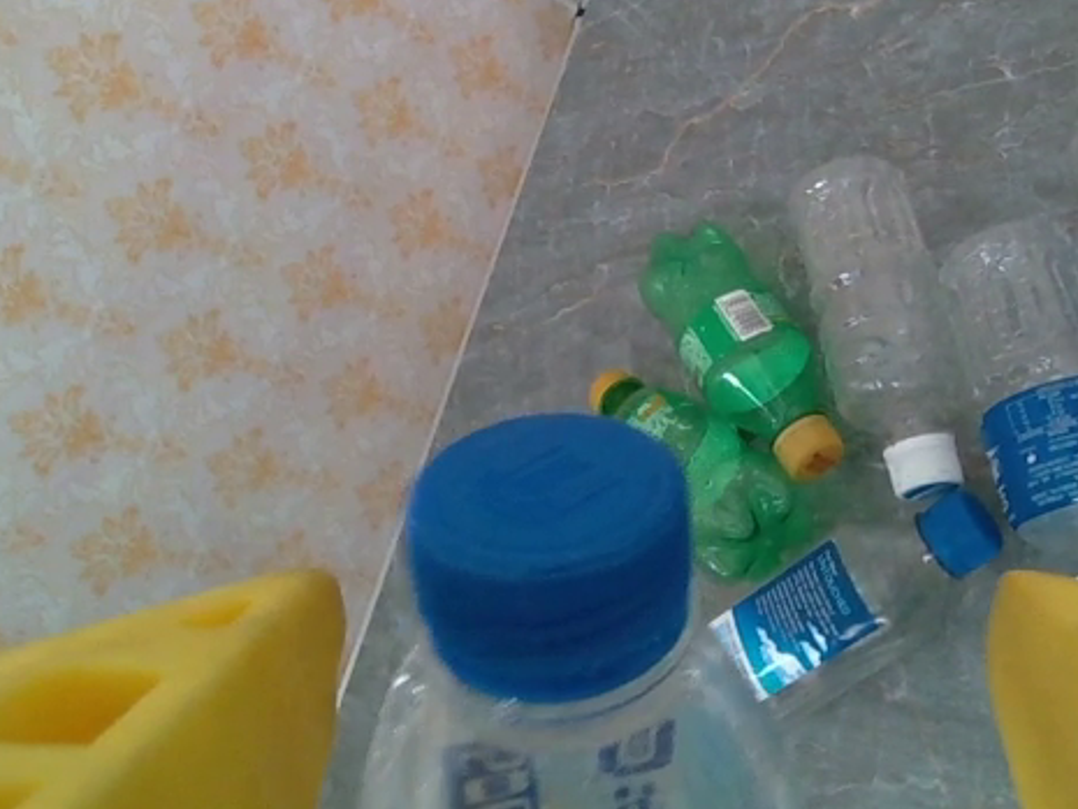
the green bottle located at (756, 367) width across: 5.7 centimetres
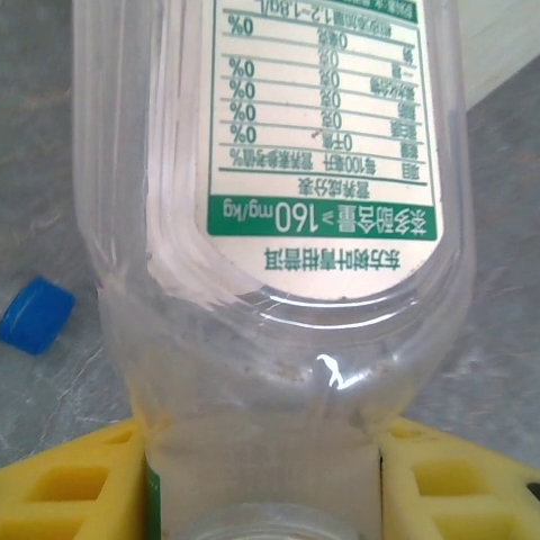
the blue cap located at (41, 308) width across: 2.2 centimetres
